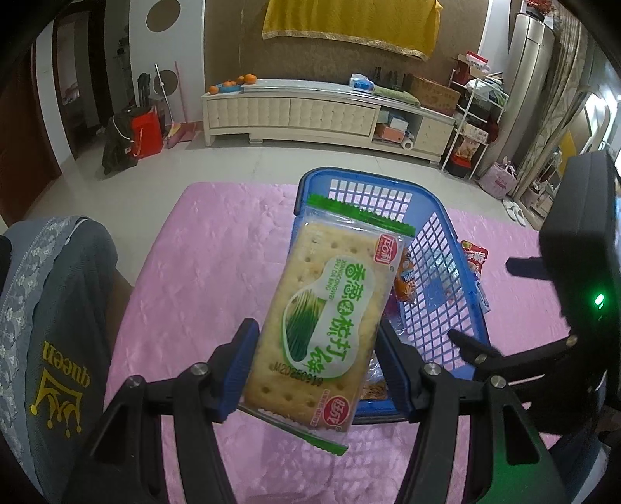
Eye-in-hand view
The width across the cracker pack works out to 52 mm.
Measured in 3D, the distance from the blue basket at column 447, row 298 to the cracker pack at column 315, row 343 is 174 mm.
